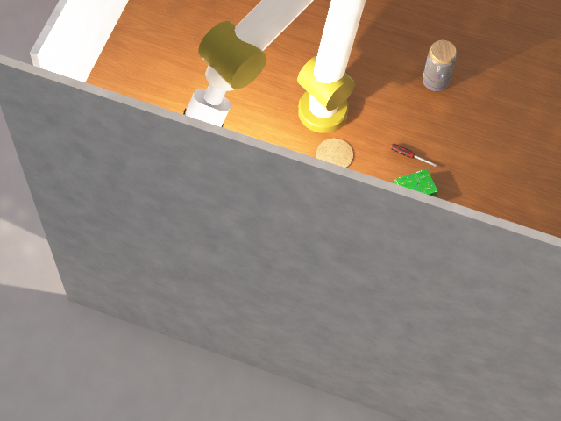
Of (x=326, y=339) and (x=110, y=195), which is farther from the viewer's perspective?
(x=326, y=339)

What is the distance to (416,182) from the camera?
9.885 ft

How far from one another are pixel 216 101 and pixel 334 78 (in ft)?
1.482

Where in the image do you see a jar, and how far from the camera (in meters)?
(439,65), 3.066 meters

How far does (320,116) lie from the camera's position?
3.084 metres

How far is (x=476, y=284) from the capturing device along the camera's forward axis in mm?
2637

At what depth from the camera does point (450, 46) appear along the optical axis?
3071mm

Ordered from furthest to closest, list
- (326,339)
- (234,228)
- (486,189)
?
(326,339), (486,189), (234,228)

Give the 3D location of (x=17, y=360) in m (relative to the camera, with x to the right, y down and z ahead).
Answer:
(-0.825, 0.472, 3.650)

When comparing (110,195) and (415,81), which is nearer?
(110,195)

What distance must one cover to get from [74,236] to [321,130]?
0.760 metres

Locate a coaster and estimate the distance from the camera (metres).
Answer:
(335, 152), 3.078 metres

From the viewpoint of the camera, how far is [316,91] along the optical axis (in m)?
2.971

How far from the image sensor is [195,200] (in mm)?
2778

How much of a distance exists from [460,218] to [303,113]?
2.634ft

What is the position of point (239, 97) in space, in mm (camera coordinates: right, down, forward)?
(-111, -306, 3153)

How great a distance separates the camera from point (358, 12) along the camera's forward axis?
274.8cm

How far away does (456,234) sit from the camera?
2.471m

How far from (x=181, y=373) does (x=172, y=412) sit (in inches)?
5.11
